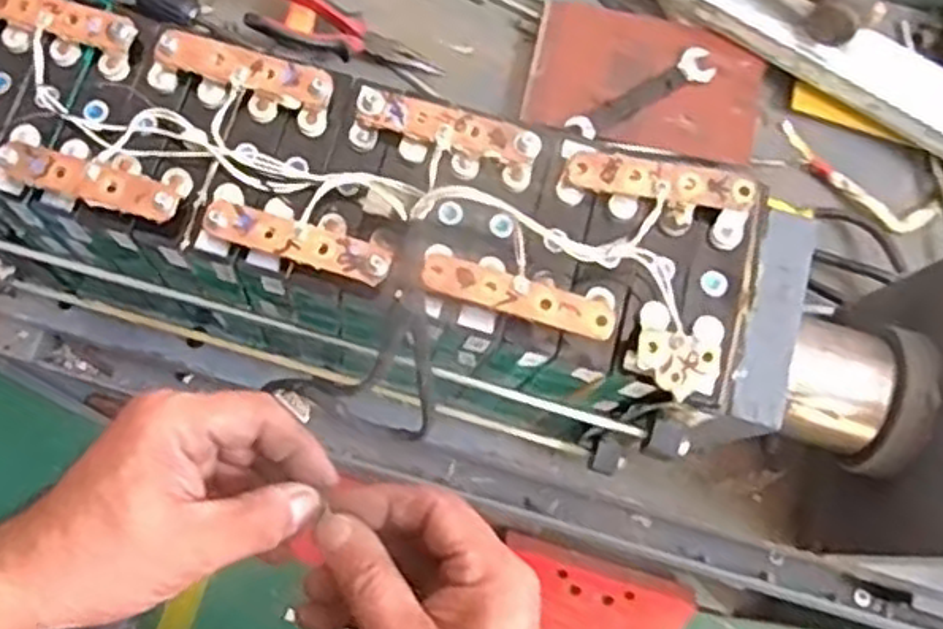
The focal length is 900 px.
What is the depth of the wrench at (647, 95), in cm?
85.1
